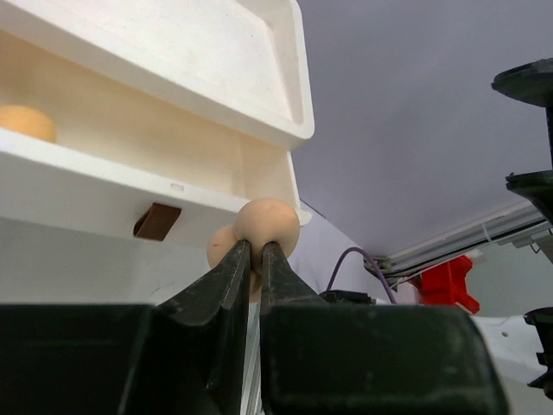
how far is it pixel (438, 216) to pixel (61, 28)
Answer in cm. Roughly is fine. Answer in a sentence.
I'd say 67 cm.

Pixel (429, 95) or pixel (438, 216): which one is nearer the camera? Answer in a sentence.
The closer one is pixel (429, 95).

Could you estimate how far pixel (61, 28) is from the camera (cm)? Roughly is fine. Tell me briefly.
Estimated at 19 cm.

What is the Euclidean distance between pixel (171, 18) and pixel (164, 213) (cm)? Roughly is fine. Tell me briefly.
Looks like 17 cm.

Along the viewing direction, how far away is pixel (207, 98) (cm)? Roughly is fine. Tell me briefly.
Somewhere near 25 cm.

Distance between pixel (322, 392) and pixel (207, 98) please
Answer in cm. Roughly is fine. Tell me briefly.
25 cm or so.

